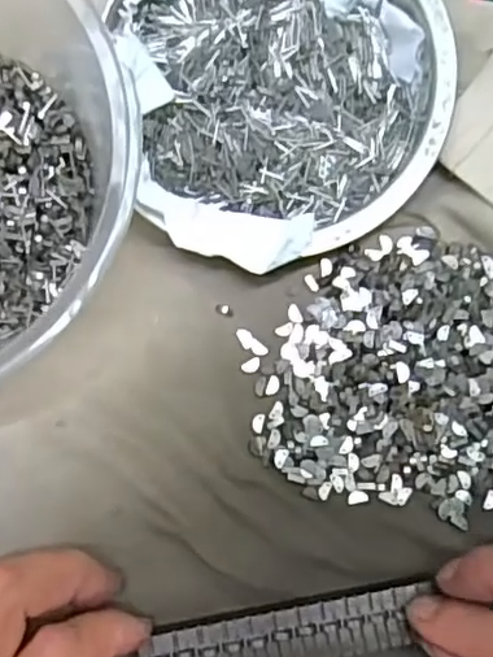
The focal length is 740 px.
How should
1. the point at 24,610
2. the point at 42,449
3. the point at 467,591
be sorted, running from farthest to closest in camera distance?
the point at 42,449 > the point at 467,591 > the point at 24,610

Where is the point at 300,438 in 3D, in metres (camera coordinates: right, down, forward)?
(0.018, 0.037, 0.251)

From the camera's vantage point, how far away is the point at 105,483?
0.805 ft

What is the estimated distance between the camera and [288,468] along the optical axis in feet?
0.821

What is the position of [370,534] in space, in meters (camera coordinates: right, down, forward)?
(0.041, 0.069, 0.250)

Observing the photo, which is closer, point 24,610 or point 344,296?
point 24,610

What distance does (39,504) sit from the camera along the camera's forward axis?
0.796 ft

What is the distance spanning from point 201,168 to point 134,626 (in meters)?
0.151

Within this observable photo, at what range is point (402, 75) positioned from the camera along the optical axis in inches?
10.24

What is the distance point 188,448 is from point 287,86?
0.426 feet

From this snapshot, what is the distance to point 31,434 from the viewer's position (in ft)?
0.801

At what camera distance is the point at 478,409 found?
25.4cm

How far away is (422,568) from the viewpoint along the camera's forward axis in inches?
9.85

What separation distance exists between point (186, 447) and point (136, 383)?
2.7 centimetres

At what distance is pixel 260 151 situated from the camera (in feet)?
0.838

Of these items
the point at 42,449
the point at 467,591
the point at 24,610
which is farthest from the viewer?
the point at 42,449

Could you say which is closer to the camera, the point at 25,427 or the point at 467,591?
the point at 467,591

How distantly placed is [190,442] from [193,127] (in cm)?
10.8

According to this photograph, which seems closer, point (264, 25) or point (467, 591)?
point (467, 591)

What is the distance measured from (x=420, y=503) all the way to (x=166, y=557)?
0.286ft

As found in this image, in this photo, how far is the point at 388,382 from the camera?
0.826 ft

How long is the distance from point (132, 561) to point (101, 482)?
0.028 m

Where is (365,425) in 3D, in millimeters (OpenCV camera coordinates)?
(40, 33, 253)
